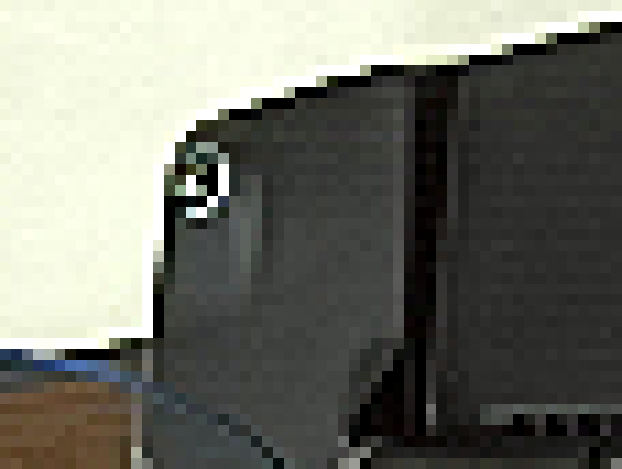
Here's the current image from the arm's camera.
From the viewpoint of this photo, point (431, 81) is 62.9cm away.
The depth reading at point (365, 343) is 59.9cm.
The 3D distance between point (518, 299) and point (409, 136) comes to 12.4cm.
